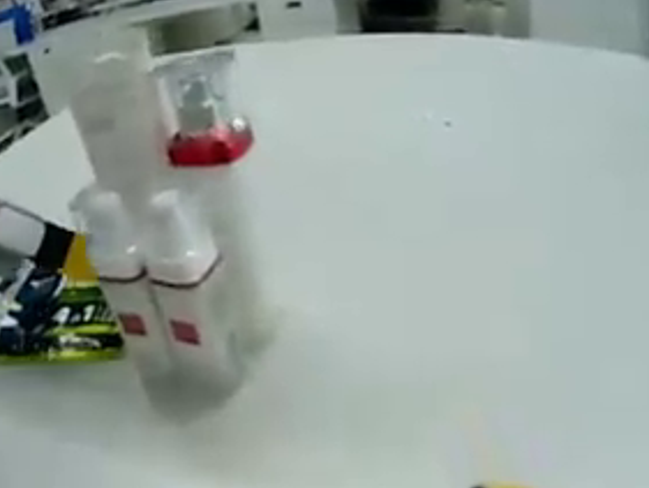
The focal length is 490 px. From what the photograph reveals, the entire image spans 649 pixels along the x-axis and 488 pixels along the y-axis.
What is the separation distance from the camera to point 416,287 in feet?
1.042

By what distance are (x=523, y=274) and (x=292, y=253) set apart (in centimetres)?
17.1

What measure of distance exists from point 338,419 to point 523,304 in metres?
0.146

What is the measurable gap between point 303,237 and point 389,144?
0.613ft

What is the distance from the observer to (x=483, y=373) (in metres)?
0.255

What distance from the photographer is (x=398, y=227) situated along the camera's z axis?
379mm

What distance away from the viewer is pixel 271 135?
559 millimetres

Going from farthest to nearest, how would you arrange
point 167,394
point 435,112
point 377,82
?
point 377,82
point 435,112
point 167,394

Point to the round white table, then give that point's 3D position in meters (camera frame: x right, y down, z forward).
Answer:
[567,426], at (0.133, 0.088, 0.219)

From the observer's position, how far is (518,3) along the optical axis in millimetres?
2357

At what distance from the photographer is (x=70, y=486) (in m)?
0.200

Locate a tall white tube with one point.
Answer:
[112,121]

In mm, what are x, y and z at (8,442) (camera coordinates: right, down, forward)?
(-179, 117, 221)

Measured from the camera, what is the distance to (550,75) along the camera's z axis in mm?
727

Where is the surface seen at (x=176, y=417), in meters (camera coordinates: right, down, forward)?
(-0.077, 0.094, 0.240)

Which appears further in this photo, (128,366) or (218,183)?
(128,366)

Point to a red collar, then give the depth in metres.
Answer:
[211, 149], 0.217 metres

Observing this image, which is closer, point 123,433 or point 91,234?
point 91,234

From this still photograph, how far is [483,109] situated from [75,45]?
2.636m

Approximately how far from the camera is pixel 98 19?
2865mm
